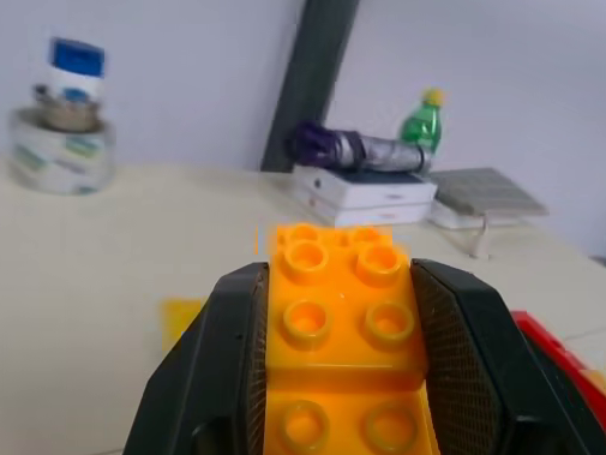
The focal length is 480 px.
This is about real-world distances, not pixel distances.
The straight-line distance between the spot at pixel (x=378, y=419) and the spot at pixel (x=491, y=360) is 0.028 meters.
Weighing the spot at pixel (x=442, y=192) against the studded block at (x=345, y=321) for camera distance, the nearer is the studded block at (x=345, y=321).
Looking at the spot at pixel (x=215, y=349) and the spot at pixel (x=463, y=201), the one further back is the spot at pixel (x=463, y=201).
